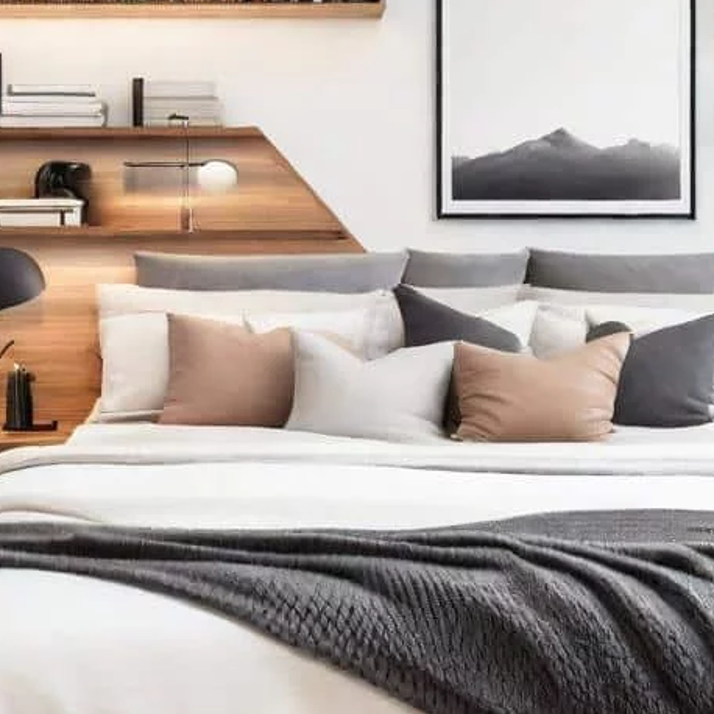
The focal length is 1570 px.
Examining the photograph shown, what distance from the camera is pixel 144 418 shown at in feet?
13.6

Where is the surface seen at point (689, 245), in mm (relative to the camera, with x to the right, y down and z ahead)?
(985, -329, 4610)

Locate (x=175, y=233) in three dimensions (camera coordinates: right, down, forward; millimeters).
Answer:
(-526, -361, 4563)

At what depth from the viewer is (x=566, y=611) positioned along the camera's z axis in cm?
250

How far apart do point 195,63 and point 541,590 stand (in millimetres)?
2568

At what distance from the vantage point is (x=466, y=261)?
4509mm

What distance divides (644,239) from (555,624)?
2.32m

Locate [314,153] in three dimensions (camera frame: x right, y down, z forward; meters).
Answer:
(-0.13, -0.61, 4.65)

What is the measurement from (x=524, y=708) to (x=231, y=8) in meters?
2.59

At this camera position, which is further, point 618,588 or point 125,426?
point 125,426

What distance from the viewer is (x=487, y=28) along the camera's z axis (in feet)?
15.0

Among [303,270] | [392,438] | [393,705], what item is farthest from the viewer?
[303,270]

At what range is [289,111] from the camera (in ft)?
15.3

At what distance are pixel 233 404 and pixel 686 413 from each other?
1131mm

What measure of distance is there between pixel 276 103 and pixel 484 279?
821 millimetres

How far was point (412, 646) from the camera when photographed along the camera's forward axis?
96.8 inches

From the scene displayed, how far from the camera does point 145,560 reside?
265 centimetres

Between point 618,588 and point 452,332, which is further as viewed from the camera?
point 452,332

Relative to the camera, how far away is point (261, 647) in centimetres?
247

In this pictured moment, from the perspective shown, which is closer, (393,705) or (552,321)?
(393,705)

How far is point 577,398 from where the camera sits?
3.71 metres

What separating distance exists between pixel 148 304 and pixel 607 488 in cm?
170

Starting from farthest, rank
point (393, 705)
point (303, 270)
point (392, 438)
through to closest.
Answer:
1. point (303, 270)
2. point (392, 438)
3. point (393, 705)
